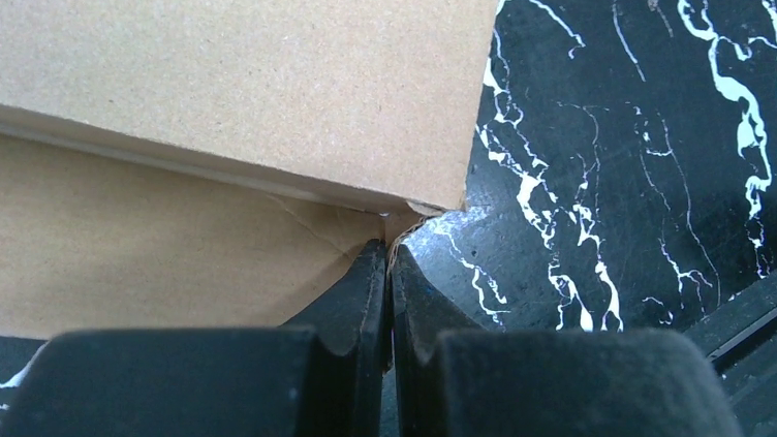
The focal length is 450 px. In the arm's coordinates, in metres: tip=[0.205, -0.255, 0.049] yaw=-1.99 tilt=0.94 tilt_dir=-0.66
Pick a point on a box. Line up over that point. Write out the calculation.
Box: at (270, 68)
Spot straight below the gripper: (365, 245)
Gap right in the picture ≈ -0.040 m
Gap up in the picture ≈ 0.047 m
Picture right, in the arm's axes = (cos(yaw), sin(yaw)) = (cos(-1.99), sin(-1.99)) = (-0.407, -0.913)
Picture up, in the arm's axes = (-sin(yaw), cos(yaw)) = (0.913, -0.407)
Move = gap right × picture right + gap up × picture up = -0.040 × (-0.407, -0.913) + 0.047 × (0.913, -0.407) = (0.059, 0.017) m
New position = tip + move = (0.205, -0.255) + (0.059, 0.017) = (0.264, -0.238) m
Length of the move = √(0.059² + 0.017²) = 0.061 m
Lined up before moving (within 0.02 m)? 0.061 ≥ 0.02, so no
